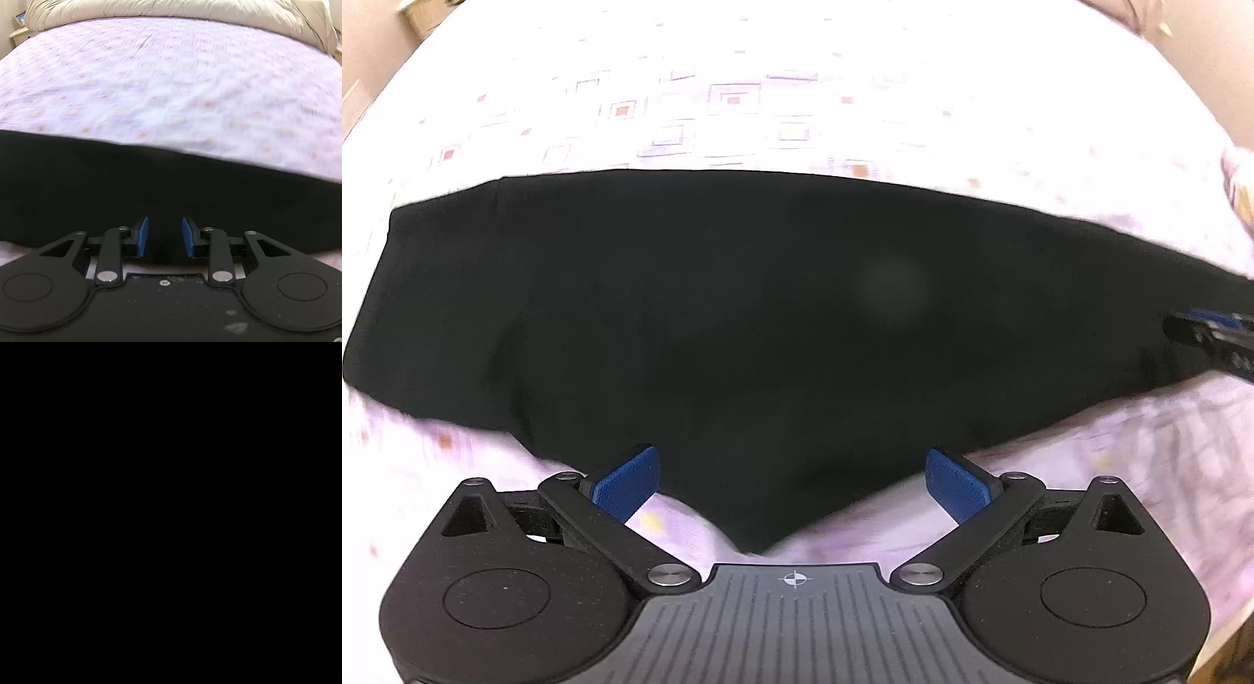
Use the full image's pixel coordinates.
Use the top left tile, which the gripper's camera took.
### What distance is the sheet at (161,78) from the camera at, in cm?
approx. 26.8cm

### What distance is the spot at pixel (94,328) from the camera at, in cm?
approx. 3.4cm

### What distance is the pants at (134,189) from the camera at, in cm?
approx. 16.3cm

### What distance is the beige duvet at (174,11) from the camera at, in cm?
approx. 62.1cm

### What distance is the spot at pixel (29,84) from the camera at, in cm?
approx. 27.6cm

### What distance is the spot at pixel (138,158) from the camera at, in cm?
approx. 17.4cm

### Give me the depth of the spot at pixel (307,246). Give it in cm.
approx. 14.2cm

